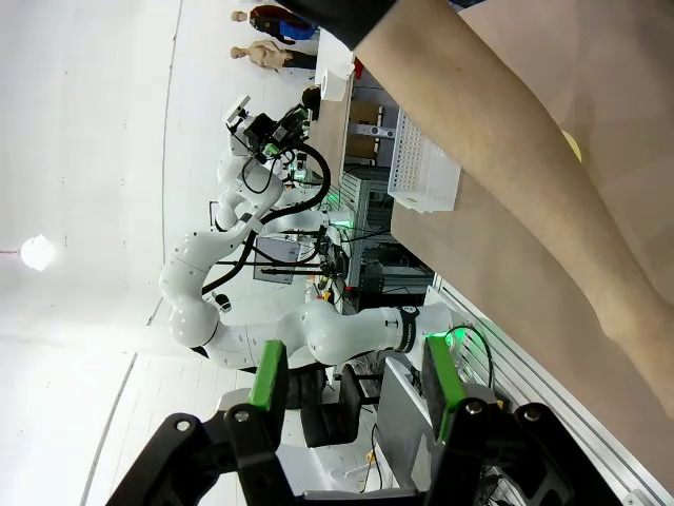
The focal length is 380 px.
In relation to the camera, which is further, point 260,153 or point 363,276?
point 363,276

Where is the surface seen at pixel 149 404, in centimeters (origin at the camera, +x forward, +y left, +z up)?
(305.5, 176.0, -135.1)

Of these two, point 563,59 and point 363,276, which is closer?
point 563,59

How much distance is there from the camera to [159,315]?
178.65 inches

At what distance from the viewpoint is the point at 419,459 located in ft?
3.26

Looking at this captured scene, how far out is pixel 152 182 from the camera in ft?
15.03

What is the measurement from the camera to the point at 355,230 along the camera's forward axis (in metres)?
2.05

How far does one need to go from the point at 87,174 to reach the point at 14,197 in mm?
1343

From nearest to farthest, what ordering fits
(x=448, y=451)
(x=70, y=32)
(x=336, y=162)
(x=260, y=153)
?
1. (x=448, y=451)
2. (x=260, y=153)
3. (x=336, y=162)
4. (x=70, y=32)

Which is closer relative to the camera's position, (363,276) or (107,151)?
(363,276)

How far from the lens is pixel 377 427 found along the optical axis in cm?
133.8

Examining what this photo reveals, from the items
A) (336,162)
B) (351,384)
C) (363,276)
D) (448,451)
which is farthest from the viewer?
(351,384)

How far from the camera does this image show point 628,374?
342 millimetres

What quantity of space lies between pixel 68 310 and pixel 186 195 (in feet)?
7.40

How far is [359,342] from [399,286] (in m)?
1.50

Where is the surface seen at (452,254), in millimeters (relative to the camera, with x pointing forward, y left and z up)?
(766, -232, 7)

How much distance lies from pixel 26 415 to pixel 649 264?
13.096 feet

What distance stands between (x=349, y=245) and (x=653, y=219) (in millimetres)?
1785

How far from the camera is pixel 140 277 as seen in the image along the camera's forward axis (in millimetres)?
4924

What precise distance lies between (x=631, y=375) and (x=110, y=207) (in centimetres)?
546.2

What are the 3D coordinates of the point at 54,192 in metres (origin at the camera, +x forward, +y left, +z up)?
(4.180, 3.929, 0.899)

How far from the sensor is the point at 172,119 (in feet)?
14.44

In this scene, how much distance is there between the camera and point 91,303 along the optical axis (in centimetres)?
443.5
